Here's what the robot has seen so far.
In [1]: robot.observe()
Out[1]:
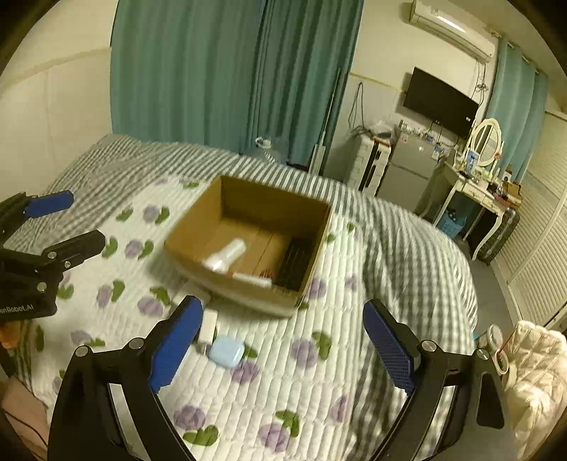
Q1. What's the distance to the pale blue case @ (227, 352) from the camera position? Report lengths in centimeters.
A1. 28.8 centimetres

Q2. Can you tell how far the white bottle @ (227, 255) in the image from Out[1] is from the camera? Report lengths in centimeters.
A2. 37.3 centimetres

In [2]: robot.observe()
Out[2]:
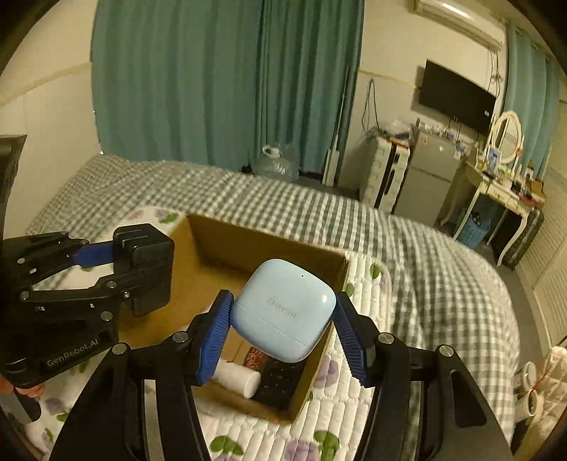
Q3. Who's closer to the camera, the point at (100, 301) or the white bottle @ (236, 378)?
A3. the point at (100, 301)

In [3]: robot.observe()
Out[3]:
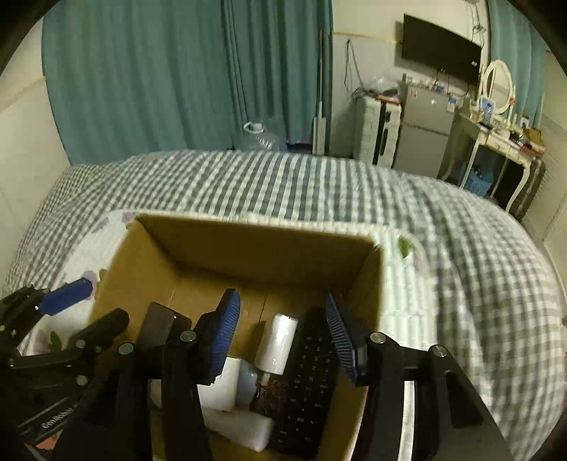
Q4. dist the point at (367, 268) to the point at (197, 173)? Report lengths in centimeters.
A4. 35.4 centimetres

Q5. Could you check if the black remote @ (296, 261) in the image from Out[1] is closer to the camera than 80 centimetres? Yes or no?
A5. yes

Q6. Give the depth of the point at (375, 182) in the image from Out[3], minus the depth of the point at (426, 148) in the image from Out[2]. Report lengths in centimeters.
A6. -90.2 centimetres

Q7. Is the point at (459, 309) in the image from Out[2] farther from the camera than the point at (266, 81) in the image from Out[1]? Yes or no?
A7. no

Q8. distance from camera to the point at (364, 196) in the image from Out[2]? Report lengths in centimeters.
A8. 163.0 centimetres

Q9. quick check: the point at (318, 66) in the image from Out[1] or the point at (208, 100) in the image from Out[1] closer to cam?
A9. the point at (208, 100) in the image from Out[1]

